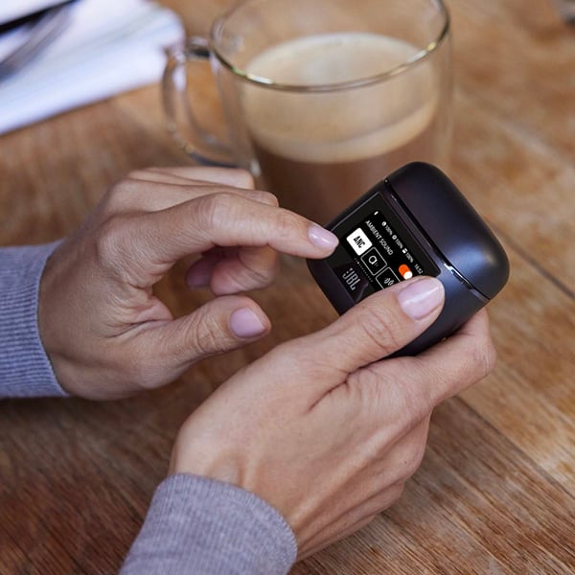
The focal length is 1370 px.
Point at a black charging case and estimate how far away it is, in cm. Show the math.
Position in the image: (415, 248)
Endpoints: (327, 227), (507, 262)
Size in pixels = √((507 - 327)² + (262 - 227)²) = 183 px
Physical size ≈ 5.7 cm
Distance = focal length · physical size / size in pixels = 1370 · 5.7 / 183 = 42.7 cm
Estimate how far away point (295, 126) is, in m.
0.50
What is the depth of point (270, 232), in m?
0.42
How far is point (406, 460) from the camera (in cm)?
42.0
